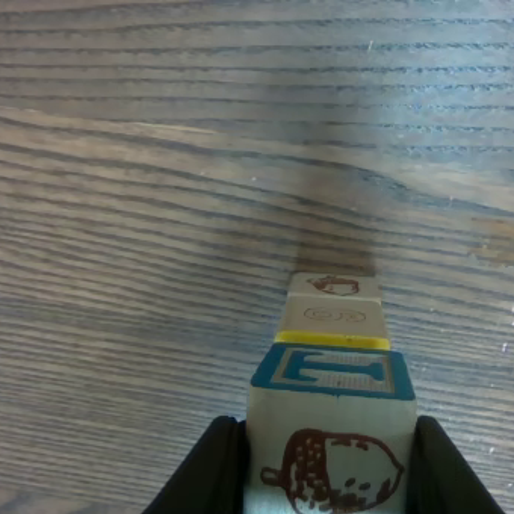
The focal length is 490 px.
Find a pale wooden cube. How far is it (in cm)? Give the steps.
Position in the image: (331, 414)
Edges: (250, 442), (410, 448)
Size in the image = sqrt((410 - 250)^2 + (448 - 442)^2) = 160 px
Real size ≈ 2.8 cm
Depth = focal length * real size / size in the image = 490 * 2.8 / 160 = 8.6 cm
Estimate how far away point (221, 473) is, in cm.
7.3
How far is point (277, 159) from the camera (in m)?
0.178
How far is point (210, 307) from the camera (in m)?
0.193
